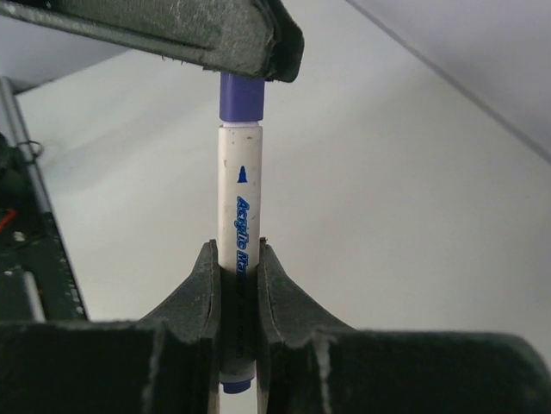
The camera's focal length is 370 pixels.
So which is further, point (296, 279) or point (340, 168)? point (340, 168)
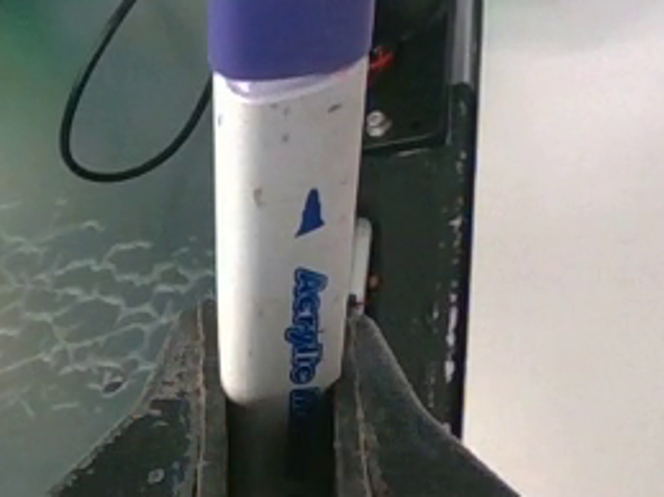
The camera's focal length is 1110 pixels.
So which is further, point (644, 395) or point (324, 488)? point (644, 395)
